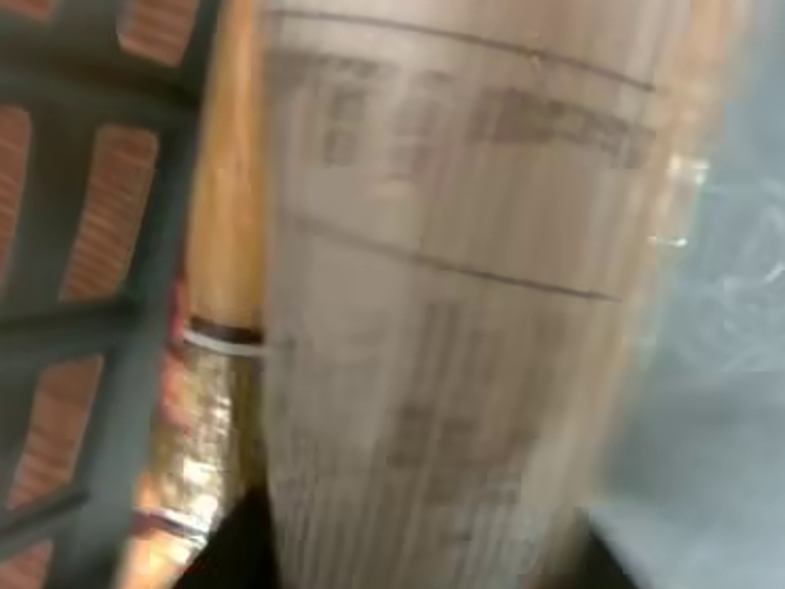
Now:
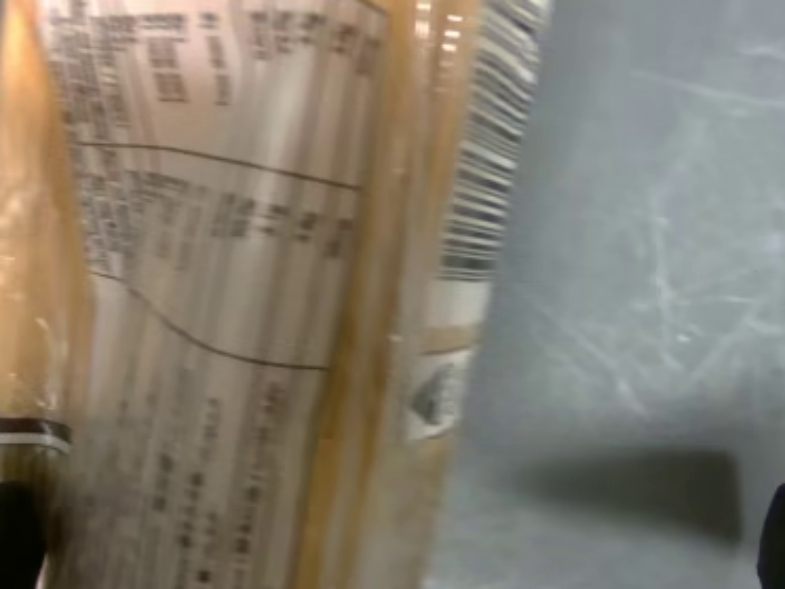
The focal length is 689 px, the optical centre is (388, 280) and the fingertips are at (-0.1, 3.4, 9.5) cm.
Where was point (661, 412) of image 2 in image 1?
out of view
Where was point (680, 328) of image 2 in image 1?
out of view
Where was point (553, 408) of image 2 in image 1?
out of view
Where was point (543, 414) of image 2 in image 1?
[780, 321]
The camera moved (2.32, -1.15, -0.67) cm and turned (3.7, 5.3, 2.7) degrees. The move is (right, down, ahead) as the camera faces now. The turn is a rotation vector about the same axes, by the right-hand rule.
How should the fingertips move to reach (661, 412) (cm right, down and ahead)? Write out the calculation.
In image 1: out of view, so can't triangulate
Estimated depth ≈ 10.7 cm
Right of the camera = (x - centre x) · depth / focal length = (661 - 388) · 10.7 / 689 = 4.2 cm
Down from the camera = (y - centre y) · depth / focal length = (412 - 280) · 10.7 / 689 = 2.0 cm
Offset = (right, down, depth) - fingertips = (4.2, 2.0, 10.7) - (-0.1, 3.4, 9.5) = (4.3, -1.4, 1.2) cm
If I closed now, would that point be between the fingertips? no
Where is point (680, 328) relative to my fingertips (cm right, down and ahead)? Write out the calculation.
In image 1: out of view, so can't triangulate
Estimated depth ≈ 10.5 cm
Right of the camera = (x - centre x) · depth / focal length = (680 - 388) · 10.5 / 689 = 4.4 cm
Down from the camera = (y - centre y) · depth / focal length = (328 - 280) · 10.5 / 689 = 0.7 cm
Offset = (right, down, depth) - fingertips = (4.4, 0.7, 10.5) - (-0.1, 3.4, 9.5) = (4.5, -2.7, 1.0) cm
If I closed now, would that point be between the fingertips? no
